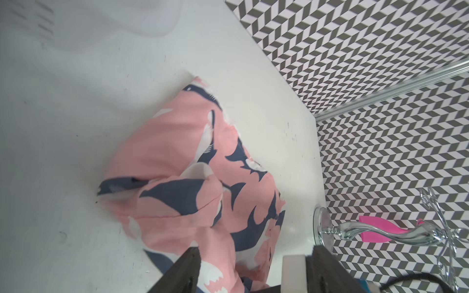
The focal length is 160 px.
the fabric seen at column 165, row 167 sideways distance from gripper = Left: 8 centimeters.
gripper advance to level with the fabric seen at column 165, row 167 = 7 centimeters.
